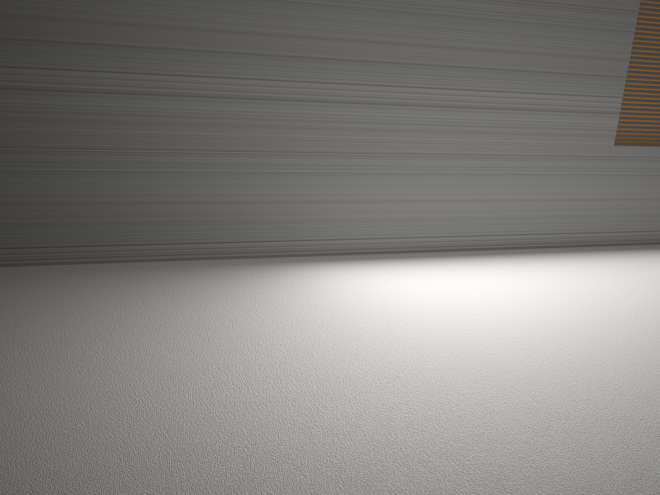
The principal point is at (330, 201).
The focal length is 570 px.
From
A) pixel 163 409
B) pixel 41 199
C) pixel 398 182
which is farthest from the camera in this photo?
pixel 398 182

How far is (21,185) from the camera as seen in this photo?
8.96 feet

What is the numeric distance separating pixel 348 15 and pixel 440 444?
82.6 inches

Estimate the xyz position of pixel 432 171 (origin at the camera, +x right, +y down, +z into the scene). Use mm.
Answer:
(592, -177, 3280)

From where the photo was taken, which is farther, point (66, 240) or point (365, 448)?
point (66, 240)

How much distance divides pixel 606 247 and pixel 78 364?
3212 millimetres

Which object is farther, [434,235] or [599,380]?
[434,235]

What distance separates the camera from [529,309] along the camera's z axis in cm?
269

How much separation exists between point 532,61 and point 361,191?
1241 mm

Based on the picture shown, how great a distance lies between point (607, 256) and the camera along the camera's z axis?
3532 millimetres

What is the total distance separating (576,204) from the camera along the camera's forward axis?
11.8ft

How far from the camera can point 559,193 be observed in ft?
11.6

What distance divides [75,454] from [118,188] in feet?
5.05

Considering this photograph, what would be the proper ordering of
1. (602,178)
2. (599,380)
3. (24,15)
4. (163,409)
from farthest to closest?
(602,178) > (24,15) > (599,380) > (163,409)

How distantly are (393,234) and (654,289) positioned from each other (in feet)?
4.65

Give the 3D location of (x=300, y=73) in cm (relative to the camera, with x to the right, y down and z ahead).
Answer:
(-15, -66, 294)

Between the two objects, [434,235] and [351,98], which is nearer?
[351,98]

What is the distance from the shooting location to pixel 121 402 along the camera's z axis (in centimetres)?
180

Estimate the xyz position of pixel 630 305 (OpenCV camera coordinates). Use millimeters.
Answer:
(1475, 511, 2801)

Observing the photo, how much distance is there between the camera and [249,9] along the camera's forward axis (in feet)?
9.18

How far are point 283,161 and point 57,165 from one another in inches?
43.5

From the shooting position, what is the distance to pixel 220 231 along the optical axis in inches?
120

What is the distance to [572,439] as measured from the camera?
69.2 inches
